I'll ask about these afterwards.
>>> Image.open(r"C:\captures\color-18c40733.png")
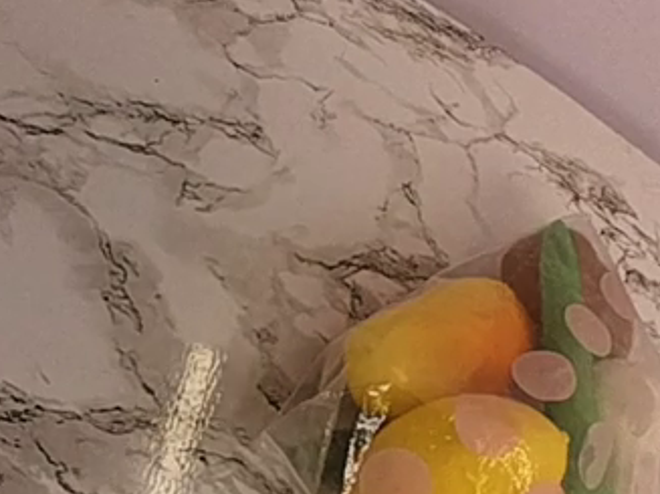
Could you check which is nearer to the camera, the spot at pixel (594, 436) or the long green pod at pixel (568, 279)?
the spot at pixel (594, 436)

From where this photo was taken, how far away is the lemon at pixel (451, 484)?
21.6 centimeters

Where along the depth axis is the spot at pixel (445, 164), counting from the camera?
38.2 centimeters

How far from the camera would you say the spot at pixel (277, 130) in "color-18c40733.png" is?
33.6 centimeters

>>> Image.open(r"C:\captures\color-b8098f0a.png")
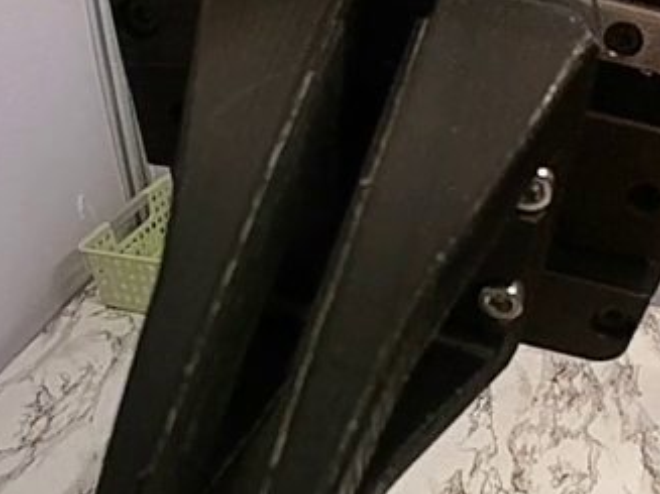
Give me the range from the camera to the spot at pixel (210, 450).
6.8 centimeters

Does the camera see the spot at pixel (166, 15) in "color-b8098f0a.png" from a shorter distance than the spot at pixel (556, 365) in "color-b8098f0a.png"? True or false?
true

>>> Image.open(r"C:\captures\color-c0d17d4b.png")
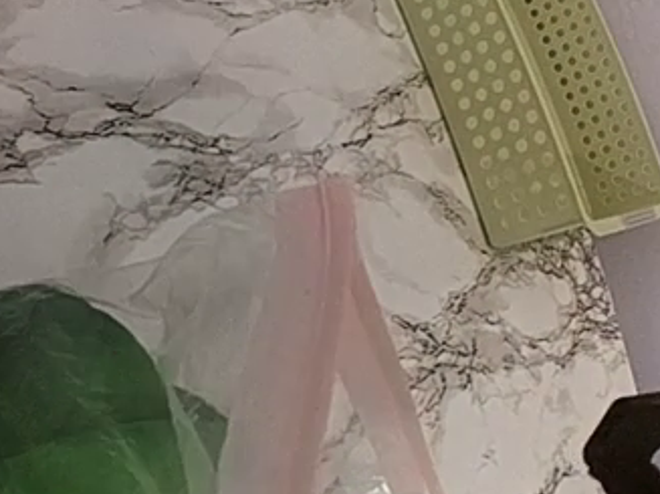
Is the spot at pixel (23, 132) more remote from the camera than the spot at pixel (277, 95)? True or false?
false

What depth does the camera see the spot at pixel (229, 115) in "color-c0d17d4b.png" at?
35.9 centimeters

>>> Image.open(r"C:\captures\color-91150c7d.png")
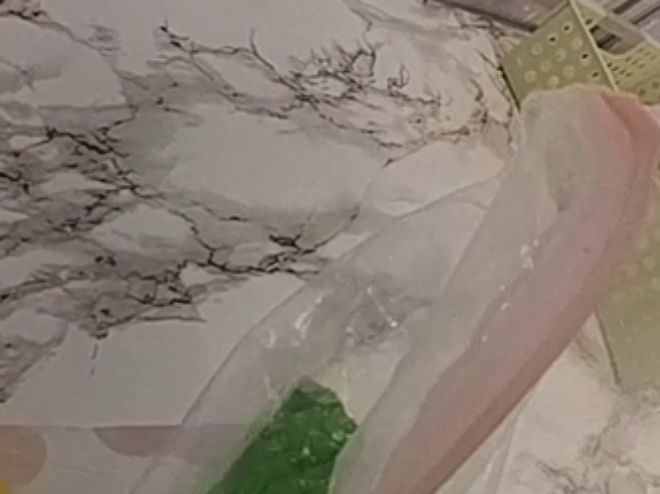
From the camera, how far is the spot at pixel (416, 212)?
37.8 centimeters

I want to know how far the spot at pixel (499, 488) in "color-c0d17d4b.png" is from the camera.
41.8 centimeters

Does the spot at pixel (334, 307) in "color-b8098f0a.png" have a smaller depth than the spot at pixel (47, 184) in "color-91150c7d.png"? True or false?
true

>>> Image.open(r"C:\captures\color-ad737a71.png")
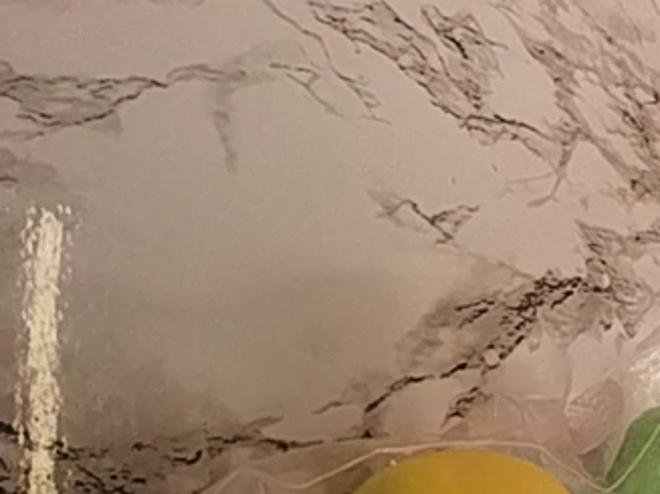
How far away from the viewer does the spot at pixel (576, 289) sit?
21.6 centimeters

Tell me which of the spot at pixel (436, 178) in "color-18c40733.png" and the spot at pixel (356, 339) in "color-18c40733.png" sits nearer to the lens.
the spot at pixel (356, 339) in "color-18c40733.png"

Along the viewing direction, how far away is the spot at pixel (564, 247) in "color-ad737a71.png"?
21.5 centimeters

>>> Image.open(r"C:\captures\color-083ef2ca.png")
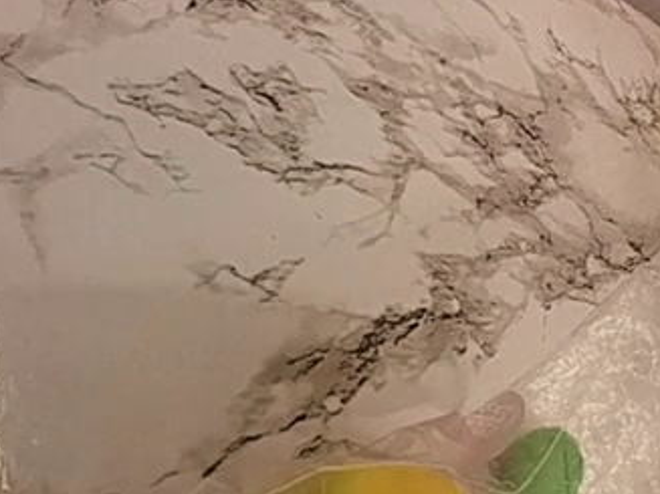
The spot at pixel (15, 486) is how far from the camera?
13.4 centimeters

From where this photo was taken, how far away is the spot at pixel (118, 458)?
15.1 centimeters

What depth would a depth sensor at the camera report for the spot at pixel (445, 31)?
28.4 centimeters

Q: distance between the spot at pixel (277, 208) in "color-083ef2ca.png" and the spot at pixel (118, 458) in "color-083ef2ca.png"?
8.7 centimeters

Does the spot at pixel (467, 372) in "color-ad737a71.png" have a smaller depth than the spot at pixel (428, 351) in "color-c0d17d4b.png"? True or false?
true

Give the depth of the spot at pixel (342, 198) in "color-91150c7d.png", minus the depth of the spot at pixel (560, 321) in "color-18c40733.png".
5.3 centimeters

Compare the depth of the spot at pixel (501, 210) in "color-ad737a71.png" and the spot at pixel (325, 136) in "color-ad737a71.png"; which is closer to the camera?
the spot at pixel (325, 136) in "color-ad737a71.png"

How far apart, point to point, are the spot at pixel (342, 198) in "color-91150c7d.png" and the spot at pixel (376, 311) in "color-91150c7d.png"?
6.1 centimeters

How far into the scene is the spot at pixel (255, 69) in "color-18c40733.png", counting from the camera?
34.2 centimeters

